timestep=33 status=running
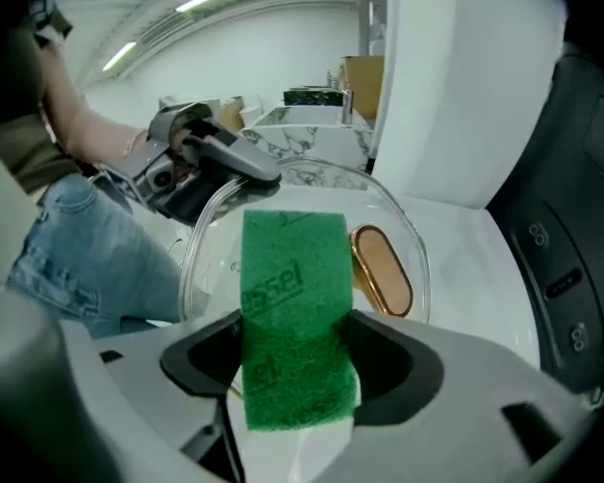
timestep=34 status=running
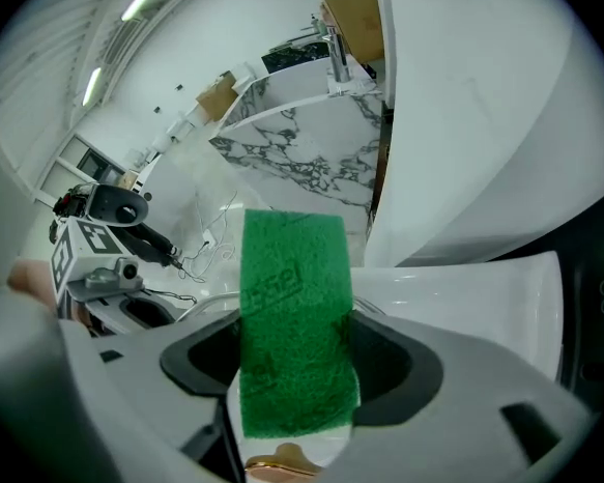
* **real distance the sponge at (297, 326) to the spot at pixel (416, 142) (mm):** 232
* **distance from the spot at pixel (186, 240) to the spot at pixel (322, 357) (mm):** 1798
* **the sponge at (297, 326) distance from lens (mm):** 96
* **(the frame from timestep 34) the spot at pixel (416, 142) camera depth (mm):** 147
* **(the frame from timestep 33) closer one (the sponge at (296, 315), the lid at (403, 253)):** sponge
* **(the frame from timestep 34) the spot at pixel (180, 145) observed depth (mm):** 2535
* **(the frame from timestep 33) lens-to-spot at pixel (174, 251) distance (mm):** 1106
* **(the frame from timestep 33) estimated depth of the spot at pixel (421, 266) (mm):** 222
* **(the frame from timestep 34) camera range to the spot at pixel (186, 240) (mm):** 1411
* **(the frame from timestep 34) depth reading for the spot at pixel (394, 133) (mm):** 217
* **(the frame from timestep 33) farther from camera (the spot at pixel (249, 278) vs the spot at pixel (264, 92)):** spot at pixel (264, 92)
